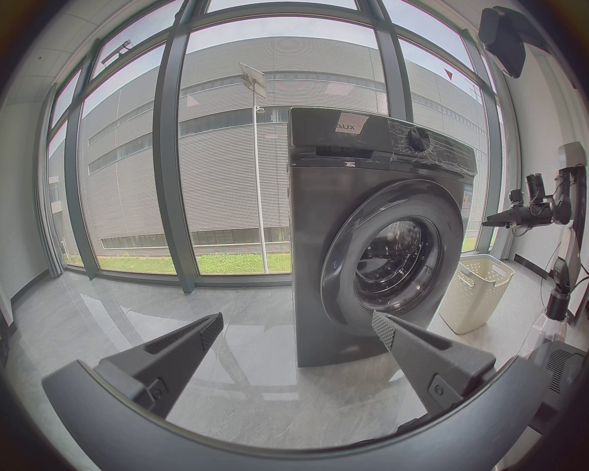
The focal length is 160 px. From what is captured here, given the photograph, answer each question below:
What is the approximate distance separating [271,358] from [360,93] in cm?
152.5

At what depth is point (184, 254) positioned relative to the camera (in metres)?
0.938

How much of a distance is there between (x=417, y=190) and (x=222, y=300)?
1.109m

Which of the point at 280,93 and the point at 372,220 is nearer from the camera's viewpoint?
the point at 372,220

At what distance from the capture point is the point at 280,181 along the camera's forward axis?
0.928 m

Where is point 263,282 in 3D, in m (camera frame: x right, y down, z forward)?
(-0.206, 0.325, 1.058)

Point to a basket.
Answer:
(475, 291)

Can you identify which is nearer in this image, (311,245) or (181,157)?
(311,245)

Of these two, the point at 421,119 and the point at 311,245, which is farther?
the point at 421,119

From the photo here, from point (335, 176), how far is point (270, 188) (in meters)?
0.698

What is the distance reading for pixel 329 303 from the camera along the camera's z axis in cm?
35.5

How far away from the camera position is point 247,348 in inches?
24.22

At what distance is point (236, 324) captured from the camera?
74.9 centimetres

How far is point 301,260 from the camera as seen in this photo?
0.358 meters

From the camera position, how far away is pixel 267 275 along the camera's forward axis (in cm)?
111.6

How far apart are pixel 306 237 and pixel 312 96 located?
940 mm

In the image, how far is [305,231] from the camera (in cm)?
33.6

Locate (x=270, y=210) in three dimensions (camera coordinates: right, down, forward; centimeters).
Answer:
(-14.2, -15.5, 98.3)
